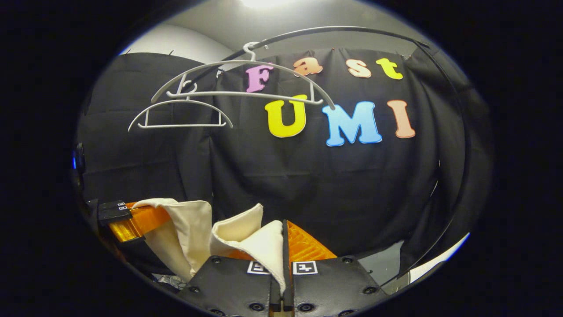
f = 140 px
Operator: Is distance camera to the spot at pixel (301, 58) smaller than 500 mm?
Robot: no
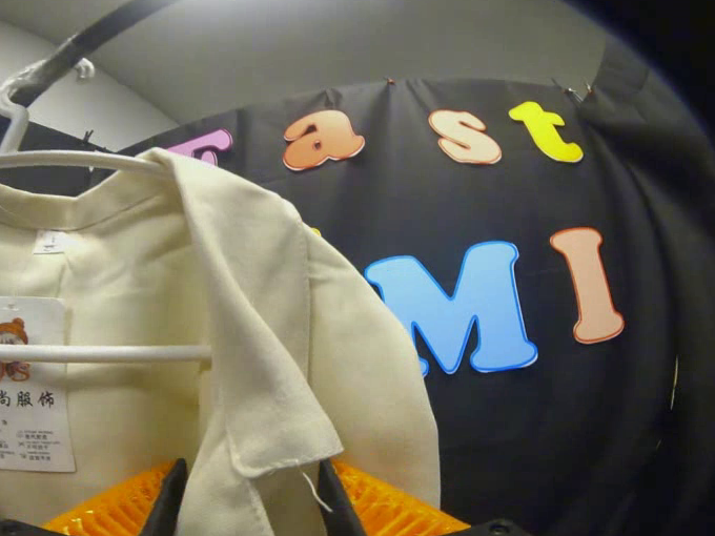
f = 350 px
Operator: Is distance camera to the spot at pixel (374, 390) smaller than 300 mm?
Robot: yes
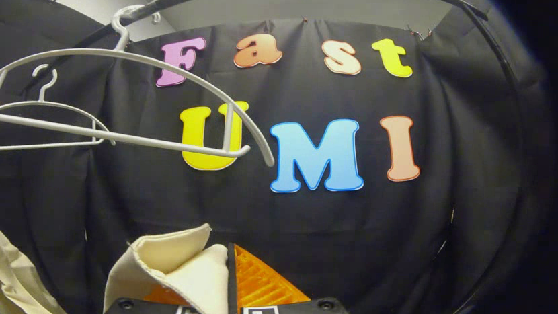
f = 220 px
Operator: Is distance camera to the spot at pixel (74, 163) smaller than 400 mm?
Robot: no
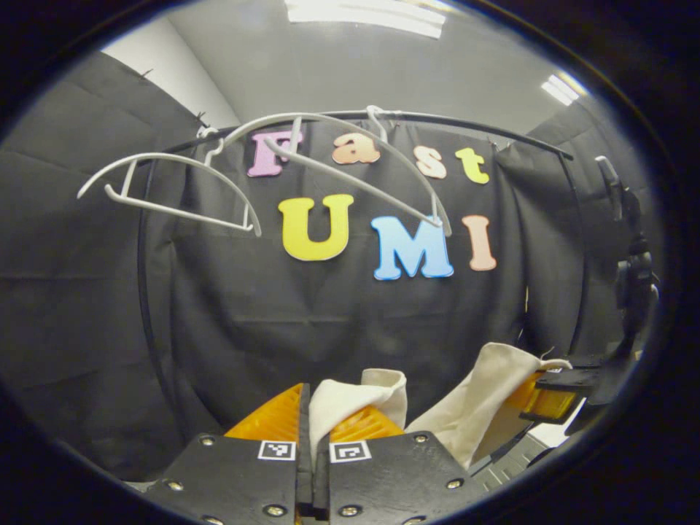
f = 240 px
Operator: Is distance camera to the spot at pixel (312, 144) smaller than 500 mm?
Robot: no
